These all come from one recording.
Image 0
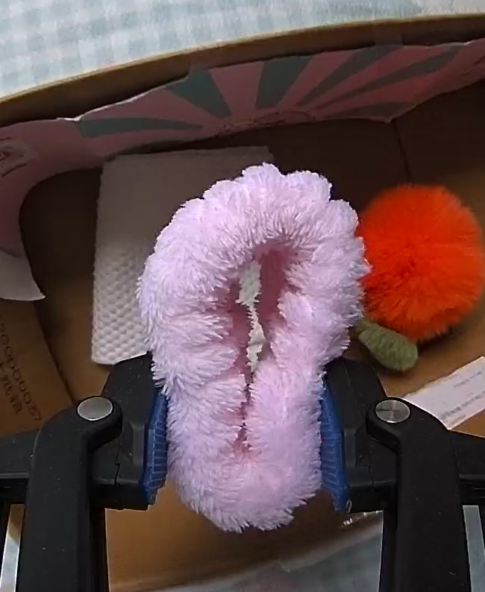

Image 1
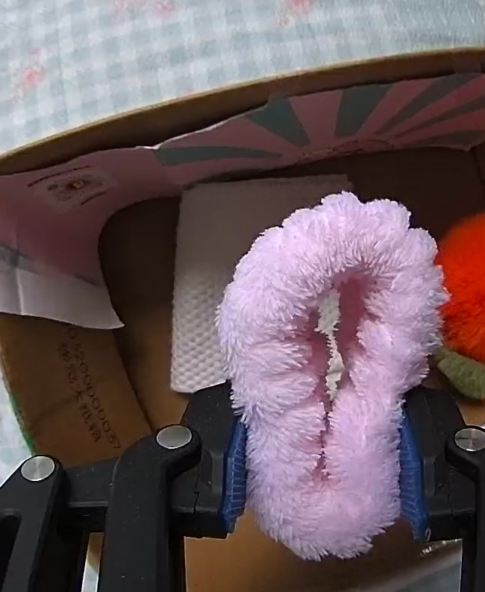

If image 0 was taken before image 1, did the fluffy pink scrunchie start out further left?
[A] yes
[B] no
[A]
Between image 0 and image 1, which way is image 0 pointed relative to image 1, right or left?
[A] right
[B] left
[A]
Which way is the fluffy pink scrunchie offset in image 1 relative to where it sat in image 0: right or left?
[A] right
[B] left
[A]
